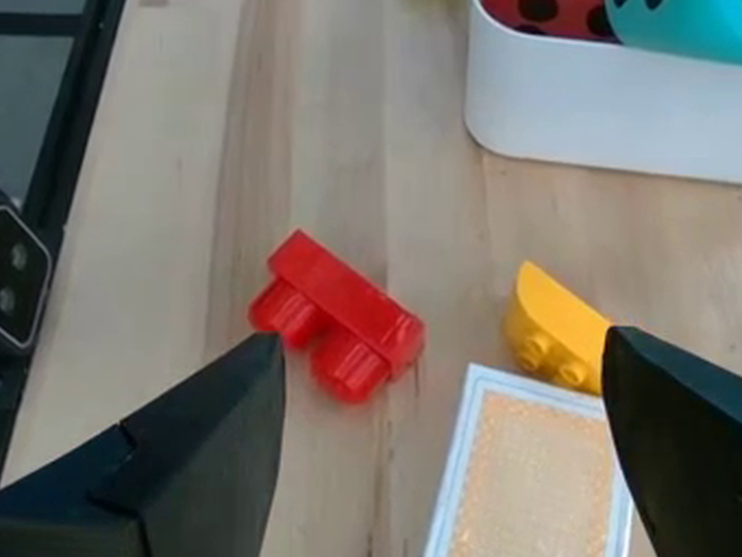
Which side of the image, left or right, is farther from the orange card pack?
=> left
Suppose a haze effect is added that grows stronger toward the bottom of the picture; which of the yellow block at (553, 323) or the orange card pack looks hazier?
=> the orange card pack
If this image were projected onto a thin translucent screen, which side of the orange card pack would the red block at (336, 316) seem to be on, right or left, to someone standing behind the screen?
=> right
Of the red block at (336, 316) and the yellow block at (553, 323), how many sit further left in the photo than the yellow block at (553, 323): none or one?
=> one
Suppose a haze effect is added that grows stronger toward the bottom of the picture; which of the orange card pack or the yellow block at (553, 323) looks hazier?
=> the orange card pack
